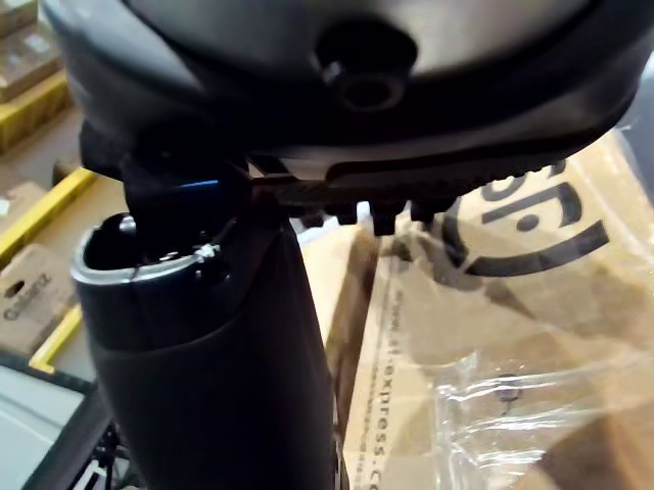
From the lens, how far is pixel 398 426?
0.122 metres

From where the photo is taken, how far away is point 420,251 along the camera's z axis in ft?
0.516

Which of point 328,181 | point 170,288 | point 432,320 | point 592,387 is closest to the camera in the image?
point 170,288

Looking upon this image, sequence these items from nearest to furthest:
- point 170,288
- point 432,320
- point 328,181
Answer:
point 170,288, point 328,181, point 432,320

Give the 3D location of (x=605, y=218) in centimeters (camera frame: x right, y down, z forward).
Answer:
(10.1, -1.1, 11.4)

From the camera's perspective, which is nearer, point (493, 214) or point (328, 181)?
point (328, 181)

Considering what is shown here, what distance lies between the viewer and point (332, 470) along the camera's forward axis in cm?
7.7

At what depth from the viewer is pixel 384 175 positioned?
0.214ft

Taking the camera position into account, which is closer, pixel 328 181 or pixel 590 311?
pixel 328 181

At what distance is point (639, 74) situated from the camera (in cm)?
5.1

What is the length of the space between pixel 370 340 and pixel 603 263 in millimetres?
96

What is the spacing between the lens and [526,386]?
0.104 metres

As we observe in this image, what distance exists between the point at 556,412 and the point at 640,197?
0.082 meters

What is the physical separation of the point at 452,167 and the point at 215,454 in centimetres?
7.0

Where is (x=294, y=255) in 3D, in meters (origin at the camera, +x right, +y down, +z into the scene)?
(-0.008, 0.001, 0.066)

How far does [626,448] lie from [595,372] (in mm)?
21

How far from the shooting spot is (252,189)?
0.061 meters

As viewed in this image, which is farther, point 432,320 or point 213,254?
point 432,320

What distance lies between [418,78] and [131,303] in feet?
0.181

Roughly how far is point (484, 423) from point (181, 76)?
0.128 meters

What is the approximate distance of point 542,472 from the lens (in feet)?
0.292

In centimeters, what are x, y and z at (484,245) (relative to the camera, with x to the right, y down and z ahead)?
(6.8, -0.2, 13.8)

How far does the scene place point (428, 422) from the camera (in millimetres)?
116
